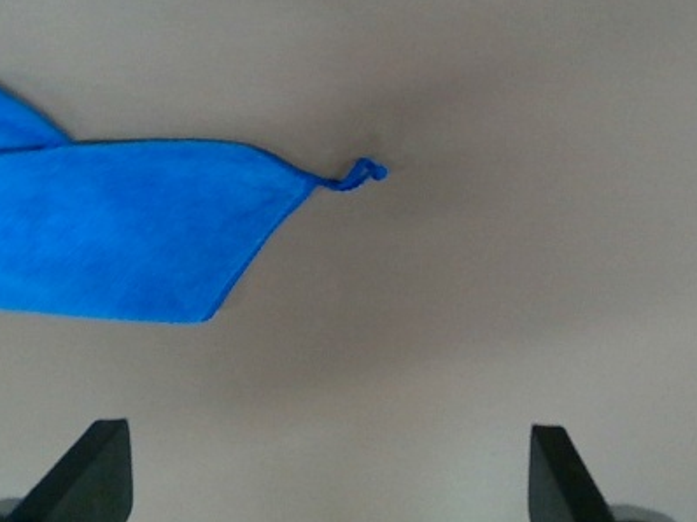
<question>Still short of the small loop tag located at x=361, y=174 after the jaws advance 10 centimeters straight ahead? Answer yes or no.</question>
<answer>yes</answer>
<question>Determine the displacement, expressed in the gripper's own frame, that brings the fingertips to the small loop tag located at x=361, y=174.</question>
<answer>right 0.2 centimeters / up 4.6 centimeters / forward 20.6 centimeters</answer>
